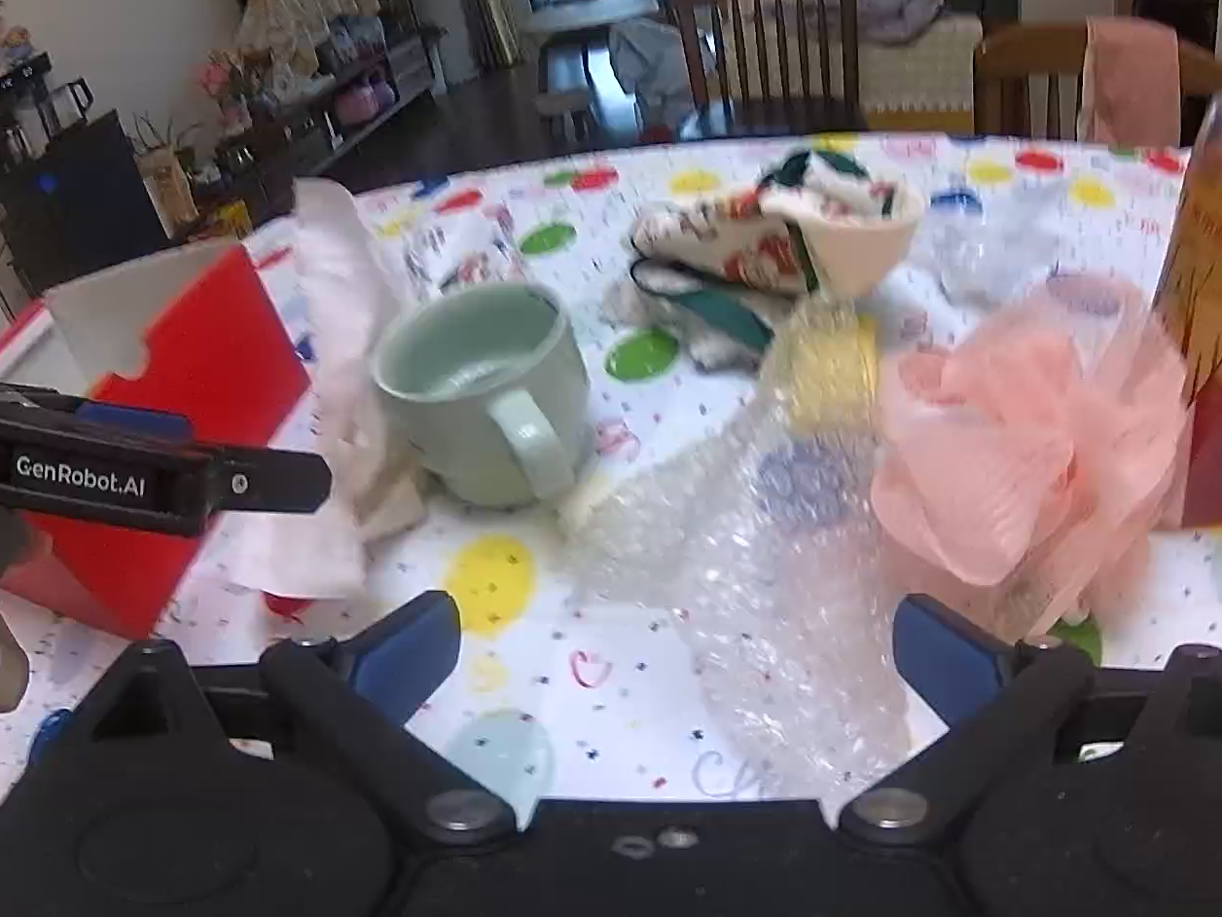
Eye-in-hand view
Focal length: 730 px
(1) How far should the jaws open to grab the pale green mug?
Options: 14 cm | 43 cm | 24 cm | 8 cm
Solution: 8 cm
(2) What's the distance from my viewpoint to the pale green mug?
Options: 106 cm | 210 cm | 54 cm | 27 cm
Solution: 27 cm
